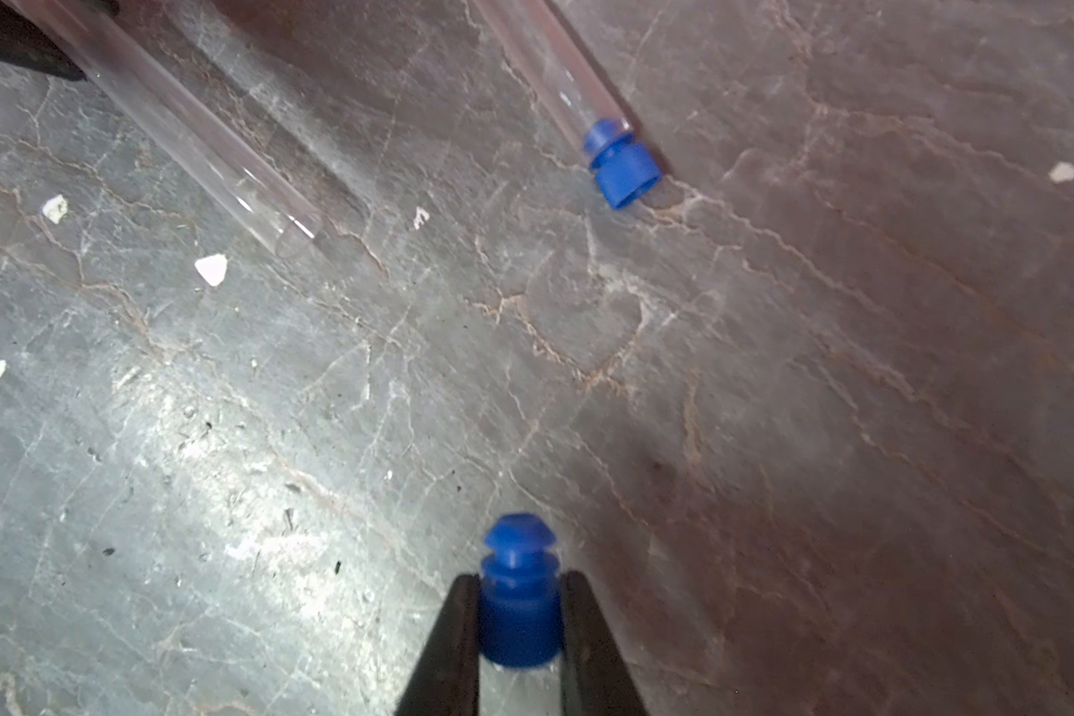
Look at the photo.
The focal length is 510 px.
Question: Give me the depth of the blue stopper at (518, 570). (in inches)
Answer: Approx. 3.5 inches

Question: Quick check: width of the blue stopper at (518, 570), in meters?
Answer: Approx. 0.014 meters

